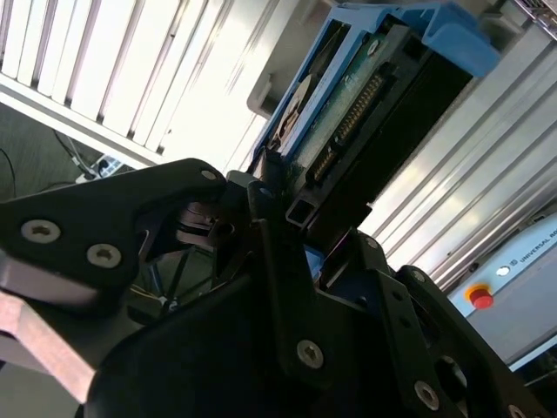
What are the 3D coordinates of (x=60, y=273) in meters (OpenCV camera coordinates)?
(-0.038, 0.012, 0.060)

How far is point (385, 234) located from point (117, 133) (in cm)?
39.2

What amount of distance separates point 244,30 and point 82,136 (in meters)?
0.24

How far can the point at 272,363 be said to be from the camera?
0.06 metres

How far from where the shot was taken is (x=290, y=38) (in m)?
0.37

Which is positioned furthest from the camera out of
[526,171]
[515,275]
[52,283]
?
[515,275]

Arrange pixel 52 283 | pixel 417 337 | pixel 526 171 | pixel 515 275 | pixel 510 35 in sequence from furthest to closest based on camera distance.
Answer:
1. pixel 515 275
2. pixel 526 171
3. pixel 510 35
4. pixel 417 337
5. pixel 52 283

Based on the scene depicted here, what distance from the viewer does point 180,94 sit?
40.9 cm

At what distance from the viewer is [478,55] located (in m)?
0.09

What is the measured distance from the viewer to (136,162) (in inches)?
17.90

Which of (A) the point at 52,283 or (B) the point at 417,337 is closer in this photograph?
(A) the point at 52,283

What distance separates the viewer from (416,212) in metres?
0.49

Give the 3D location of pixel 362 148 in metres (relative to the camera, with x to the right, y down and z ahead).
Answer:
(0.028, -0.019, 0.112)

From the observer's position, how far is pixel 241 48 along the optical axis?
1.251 ft

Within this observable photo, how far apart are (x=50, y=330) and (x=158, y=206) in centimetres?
3.8

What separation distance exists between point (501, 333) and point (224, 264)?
627 millimetres

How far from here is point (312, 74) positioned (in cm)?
19.3

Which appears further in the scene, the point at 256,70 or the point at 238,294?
the point at 256,70

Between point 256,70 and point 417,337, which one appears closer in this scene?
point 417,337

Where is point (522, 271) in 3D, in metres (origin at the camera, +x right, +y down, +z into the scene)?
(0.351, 0.091, 0.487)

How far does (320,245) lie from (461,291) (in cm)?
47.4

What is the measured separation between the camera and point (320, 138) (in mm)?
128

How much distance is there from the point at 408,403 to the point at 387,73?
86 mm
